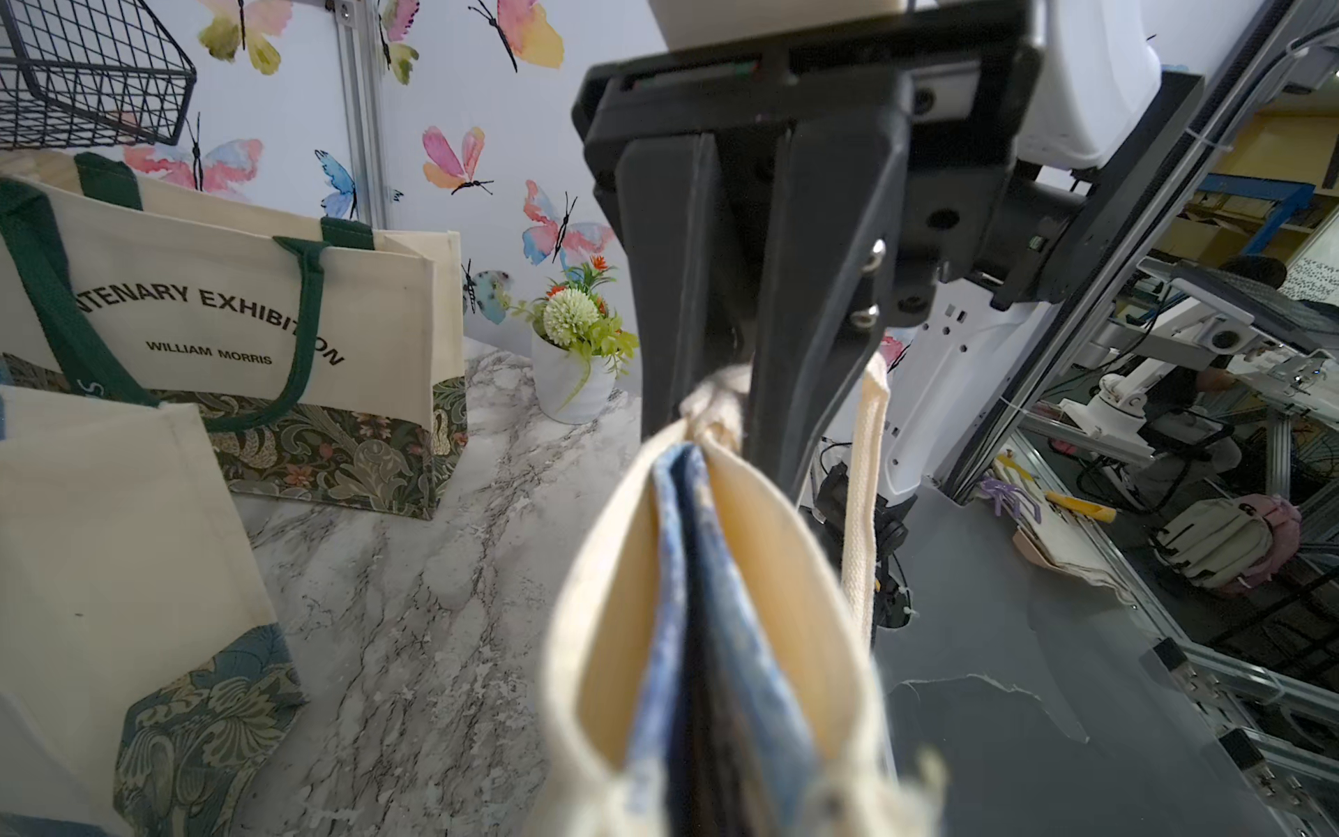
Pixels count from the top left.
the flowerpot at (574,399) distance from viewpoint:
24.2 inches.
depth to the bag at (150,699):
9.0 inches.
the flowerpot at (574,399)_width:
4.0 inches.
